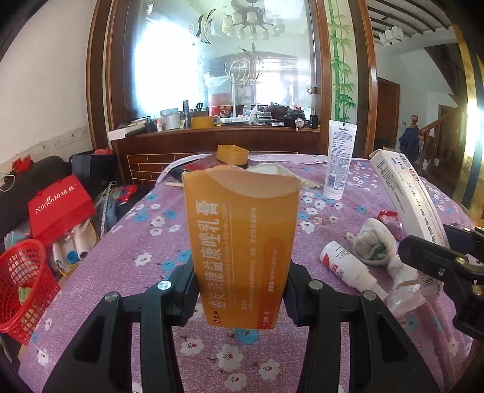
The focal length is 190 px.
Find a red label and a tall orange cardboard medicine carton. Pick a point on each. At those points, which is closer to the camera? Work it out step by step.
Red label: at (326, 260), depth: about 19.5 cm
Tall orange cardboard medicine carton: at (240, 245), depth: about 7.5 cm
Comparison: 7.5 < 19.5
Answer: tall orange cardboard medicine carton
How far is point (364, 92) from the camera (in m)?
0.663
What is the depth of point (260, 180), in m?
0.064
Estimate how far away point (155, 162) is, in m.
0.931
